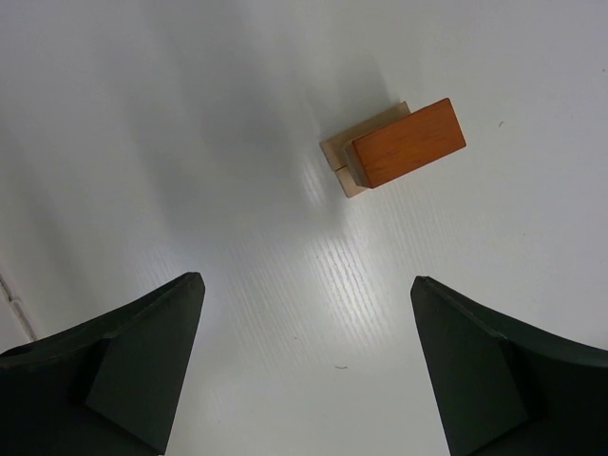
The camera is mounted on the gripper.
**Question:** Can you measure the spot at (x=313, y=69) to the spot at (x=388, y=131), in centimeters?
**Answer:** I get 12.3 centimeters.

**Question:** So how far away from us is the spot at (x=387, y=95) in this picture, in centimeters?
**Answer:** Somewhere near 30.2 centimeters.

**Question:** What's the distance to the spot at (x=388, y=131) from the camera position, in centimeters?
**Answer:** The spot at (x=388, y=131) sits about 20.6 centimeters away.

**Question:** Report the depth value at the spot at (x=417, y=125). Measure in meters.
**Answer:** 0.206 meters from the camera.

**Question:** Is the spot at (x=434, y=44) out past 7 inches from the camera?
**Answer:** yep

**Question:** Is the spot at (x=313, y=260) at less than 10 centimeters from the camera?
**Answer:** nope

